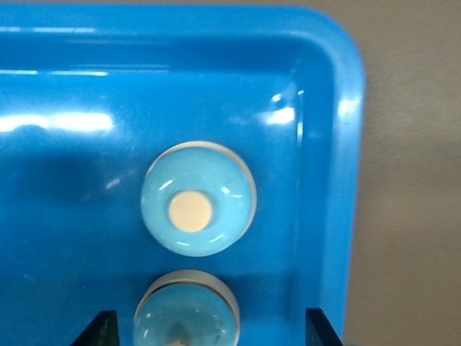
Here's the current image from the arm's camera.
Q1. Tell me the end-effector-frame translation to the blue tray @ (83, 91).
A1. left by 7.4 cm, then up by 11.9 cm, then forward by 3.2 cm

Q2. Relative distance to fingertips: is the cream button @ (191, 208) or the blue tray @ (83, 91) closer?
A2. the cream button

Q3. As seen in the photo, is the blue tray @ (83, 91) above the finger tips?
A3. yes

